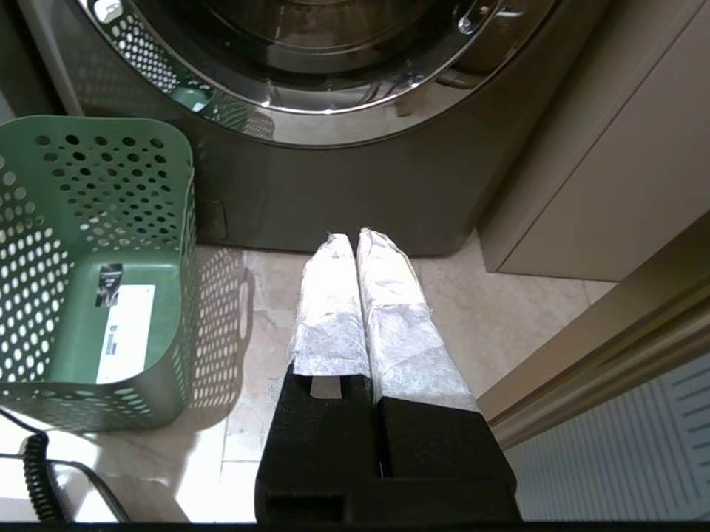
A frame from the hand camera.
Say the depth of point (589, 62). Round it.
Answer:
Around 64 centimetres
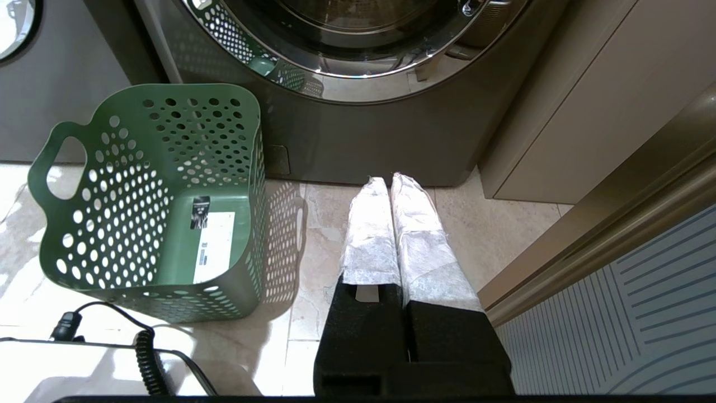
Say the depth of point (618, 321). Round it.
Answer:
Around 33 centimetres
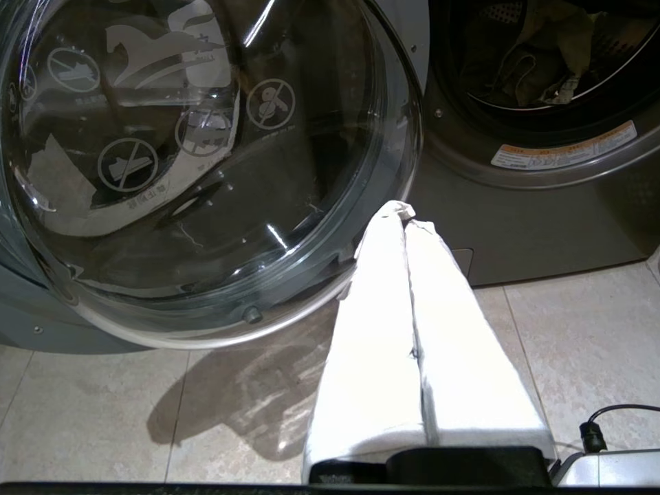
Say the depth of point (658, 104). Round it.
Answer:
Around 66 centimetres
